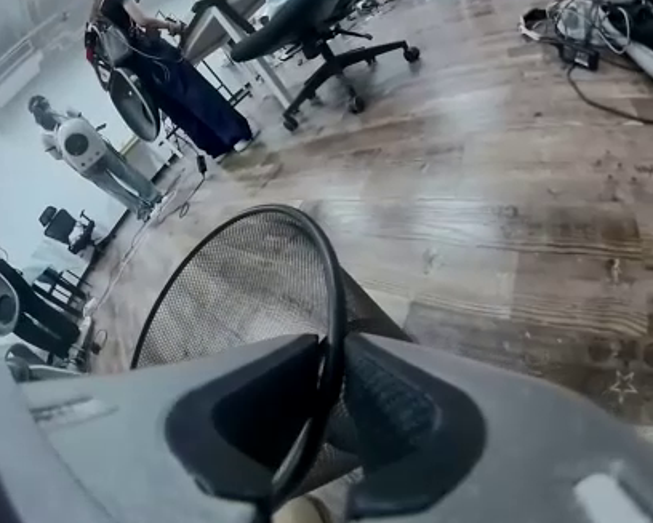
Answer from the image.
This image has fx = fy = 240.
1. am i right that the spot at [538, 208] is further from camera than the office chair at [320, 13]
No.
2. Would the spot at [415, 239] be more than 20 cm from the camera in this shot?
Yes.
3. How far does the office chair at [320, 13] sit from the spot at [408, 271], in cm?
91.3 cm.
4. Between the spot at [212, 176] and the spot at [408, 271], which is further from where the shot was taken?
The spot at [212, 176].
